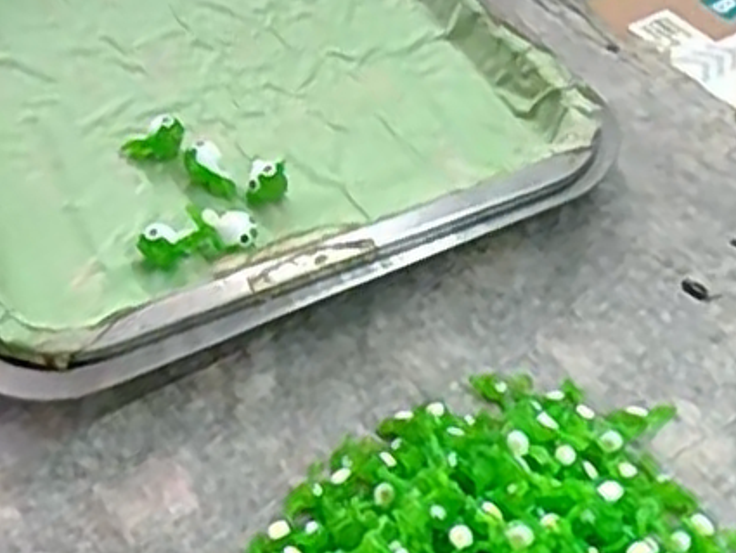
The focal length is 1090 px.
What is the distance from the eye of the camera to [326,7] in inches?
19.31

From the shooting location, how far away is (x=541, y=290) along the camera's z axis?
1.312 ft

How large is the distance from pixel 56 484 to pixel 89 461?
0.50 inches

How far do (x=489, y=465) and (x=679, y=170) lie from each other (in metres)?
0.169

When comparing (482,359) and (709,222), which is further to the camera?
(709,222)

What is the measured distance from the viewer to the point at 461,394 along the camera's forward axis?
368mm

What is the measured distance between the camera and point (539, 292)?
1.312 ft

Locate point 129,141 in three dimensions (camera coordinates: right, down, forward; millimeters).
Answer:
(-97, -55, 437)

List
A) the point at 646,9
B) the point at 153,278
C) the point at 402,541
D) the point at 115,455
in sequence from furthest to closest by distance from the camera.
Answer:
the point at 646,9 > the point at 153,278 > the point at 115,455 > the point at 402,541

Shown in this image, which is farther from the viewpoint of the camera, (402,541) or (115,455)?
(115,455)

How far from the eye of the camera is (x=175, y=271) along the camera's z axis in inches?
15.41

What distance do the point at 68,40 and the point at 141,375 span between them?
0.197 m

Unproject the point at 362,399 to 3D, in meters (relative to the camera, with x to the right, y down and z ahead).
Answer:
(-0.002, 0.041, 0.369)

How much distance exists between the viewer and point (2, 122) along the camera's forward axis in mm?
432

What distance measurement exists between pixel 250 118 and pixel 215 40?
0.181 ft

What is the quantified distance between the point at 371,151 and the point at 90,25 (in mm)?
156

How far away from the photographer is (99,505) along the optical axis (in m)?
0.341

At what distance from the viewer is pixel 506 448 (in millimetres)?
330

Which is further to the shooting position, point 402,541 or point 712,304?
point 712,304

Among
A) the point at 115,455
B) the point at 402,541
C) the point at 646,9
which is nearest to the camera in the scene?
the point at 402,541

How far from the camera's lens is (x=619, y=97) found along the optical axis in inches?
18.47

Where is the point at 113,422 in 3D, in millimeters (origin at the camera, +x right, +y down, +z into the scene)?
(-85, 48, 358)

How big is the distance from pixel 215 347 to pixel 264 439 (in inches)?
1.49
